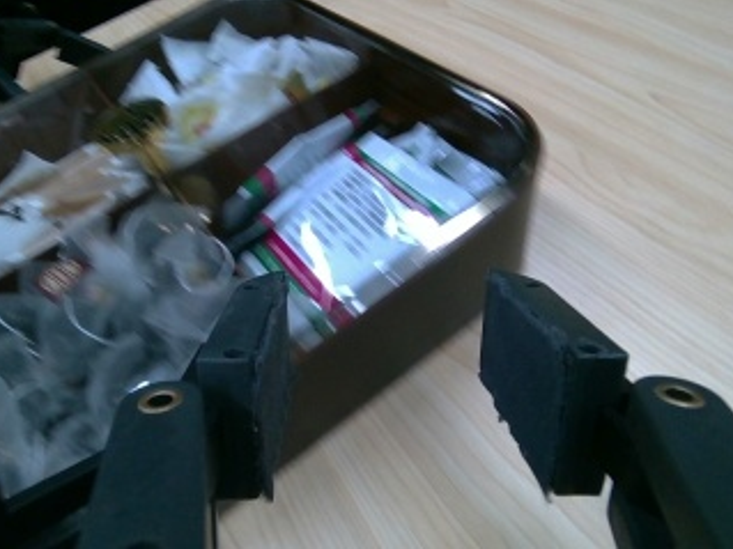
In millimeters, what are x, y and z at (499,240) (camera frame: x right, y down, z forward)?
(48, -13, 184)

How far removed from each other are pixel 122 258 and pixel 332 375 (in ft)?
0.322

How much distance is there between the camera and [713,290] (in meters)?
0.210

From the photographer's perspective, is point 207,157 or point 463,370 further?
point 207,157

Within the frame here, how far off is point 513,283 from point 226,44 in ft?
0.928

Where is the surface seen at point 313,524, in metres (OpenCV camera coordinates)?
(-0.019, 0.090, 0.179)

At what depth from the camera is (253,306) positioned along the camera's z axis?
8.6 centimetres

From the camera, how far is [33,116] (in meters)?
0.282

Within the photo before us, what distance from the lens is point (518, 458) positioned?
0.598ft

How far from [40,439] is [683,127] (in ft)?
1.060

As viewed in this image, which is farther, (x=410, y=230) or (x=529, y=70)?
(x=529, y=70)

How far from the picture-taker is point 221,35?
1.019ft

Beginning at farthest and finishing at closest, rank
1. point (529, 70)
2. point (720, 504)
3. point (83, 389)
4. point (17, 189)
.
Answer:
point (529, 70), point (17, 189), point (83, 389), point (720, 504)

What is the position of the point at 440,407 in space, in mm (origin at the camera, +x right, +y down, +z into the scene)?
(29, 52, 198)

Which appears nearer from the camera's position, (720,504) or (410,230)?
(720,504)

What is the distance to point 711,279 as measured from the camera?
0.214 m

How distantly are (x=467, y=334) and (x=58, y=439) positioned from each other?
0.515ft

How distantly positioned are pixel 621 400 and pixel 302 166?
0.168 m

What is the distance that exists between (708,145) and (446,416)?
0.196 m

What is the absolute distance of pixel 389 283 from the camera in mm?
158

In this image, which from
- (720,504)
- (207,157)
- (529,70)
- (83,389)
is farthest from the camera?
(529,70)

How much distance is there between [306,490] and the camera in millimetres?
186

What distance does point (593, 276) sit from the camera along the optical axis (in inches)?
8.76
